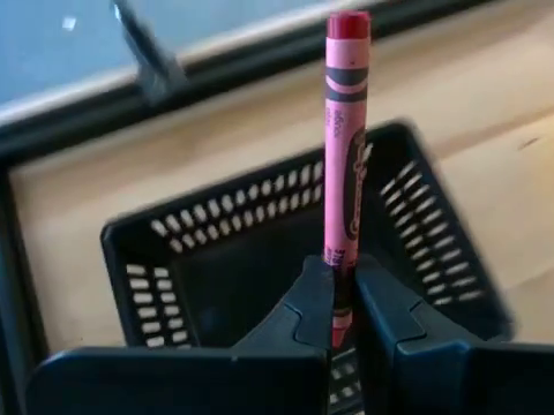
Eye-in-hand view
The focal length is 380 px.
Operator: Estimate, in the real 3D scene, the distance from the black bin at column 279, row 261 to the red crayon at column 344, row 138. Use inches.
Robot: 5.8 in.
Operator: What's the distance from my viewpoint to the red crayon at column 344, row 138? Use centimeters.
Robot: 7.5 cm.
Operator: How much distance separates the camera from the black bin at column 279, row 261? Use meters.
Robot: 0.215 m.
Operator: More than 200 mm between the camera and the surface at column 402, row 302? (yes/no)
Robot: No.
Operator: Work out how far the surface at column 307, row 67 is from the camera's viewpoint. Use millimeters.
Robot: 254 mm.
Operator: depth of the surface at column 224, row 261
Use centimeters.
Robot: 21.6 cm.
